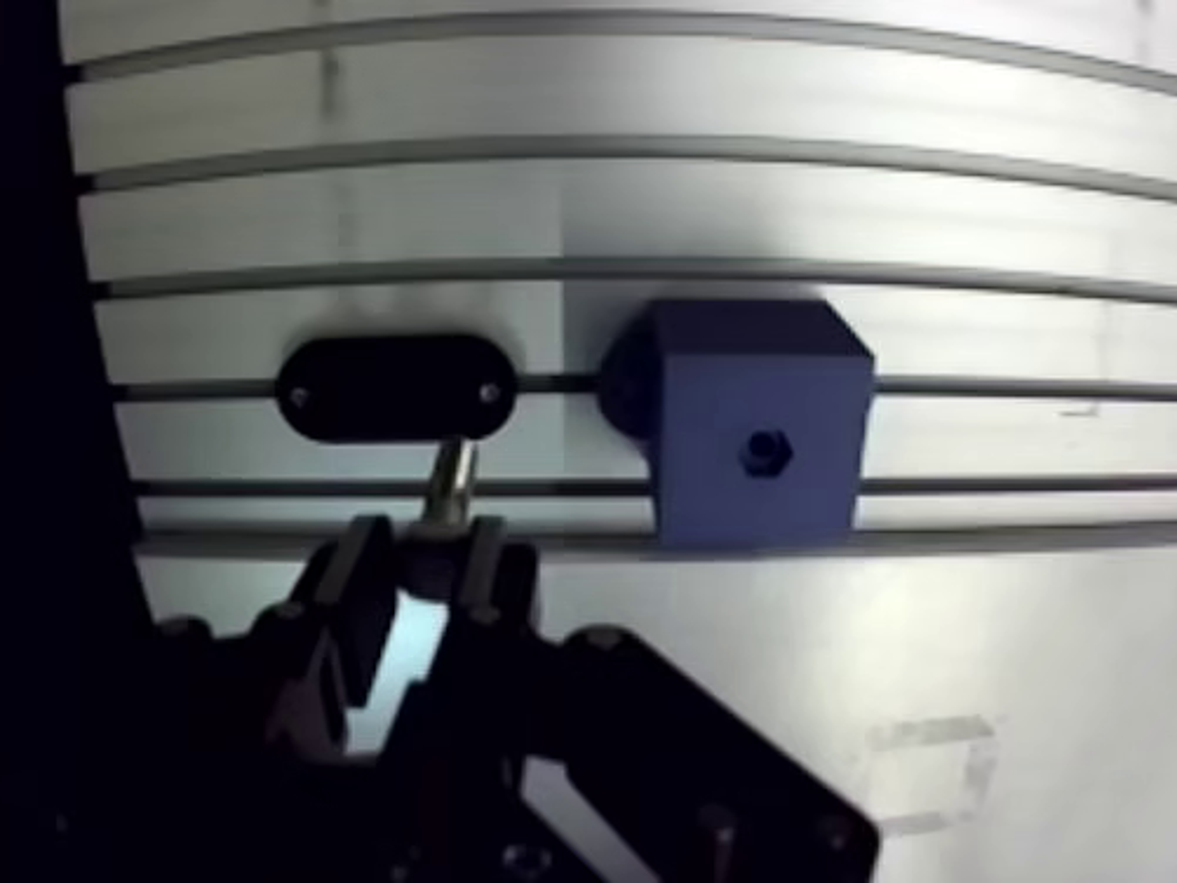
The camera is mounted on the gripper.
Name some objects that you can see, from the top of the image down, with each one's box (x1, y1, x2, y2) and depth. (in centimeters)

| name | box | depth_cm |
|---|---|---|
| blue plastic block | [601, 301, 874, 550] | 31.2 |
| black oval plate | [275, 336, 517, 444] | 36.4 |

